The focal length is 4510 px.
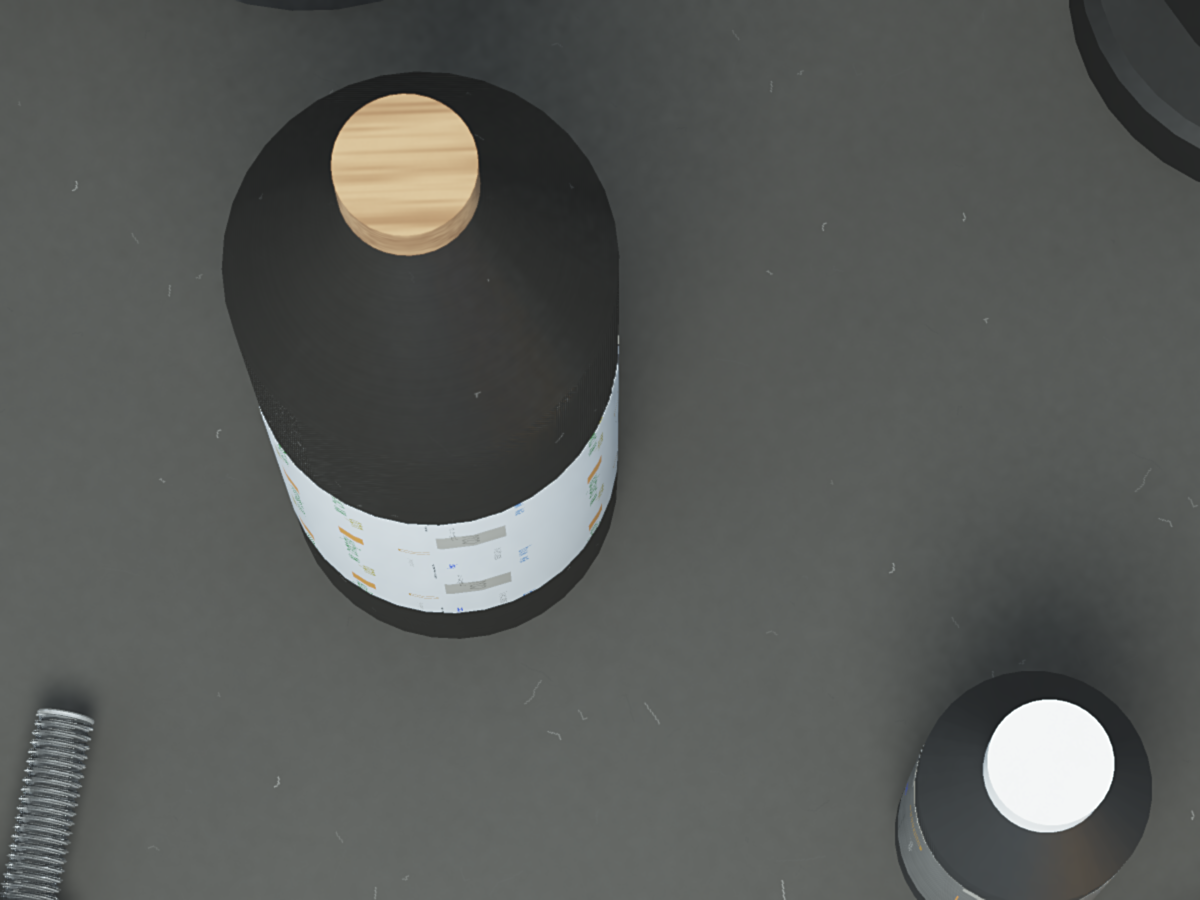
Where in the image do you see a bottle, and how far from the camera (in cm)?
(1024, 794), 107.2 cm

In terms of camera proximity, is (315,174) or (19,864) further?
(19,864)

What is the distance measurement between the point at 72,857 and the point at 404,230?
0.339m

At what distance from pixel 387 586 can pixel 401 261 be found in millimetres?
230

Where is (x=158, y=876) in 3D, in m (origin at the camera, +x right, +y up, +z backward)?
(-0.118, -0.114, -1.202)

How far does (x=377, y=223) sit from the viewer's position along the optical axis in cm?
91.9

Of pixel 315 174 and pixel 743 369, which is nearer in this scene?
pixel 315 174

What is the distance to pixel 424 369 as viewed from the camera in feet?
3.172

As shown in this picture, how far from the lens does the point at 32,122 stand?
124.7 cm

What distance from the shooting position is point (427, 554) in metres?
1.100

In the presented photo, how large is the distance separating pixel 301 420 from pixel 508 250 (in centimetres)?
6.9

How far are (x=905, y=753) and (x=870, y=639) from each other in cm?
3.2

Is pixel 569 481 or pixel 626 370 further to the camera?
pixel 626 370

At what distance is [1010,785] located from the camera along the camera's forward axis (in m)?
1.073

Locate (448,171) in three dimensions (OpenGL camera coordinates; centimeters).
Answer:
(-3.1, 5.7, -92.1)

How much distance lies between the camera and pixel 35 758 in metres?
1.191

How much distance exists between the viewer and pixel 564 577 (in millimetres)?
1192

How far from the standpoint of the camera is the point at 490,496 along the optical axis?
1.043m
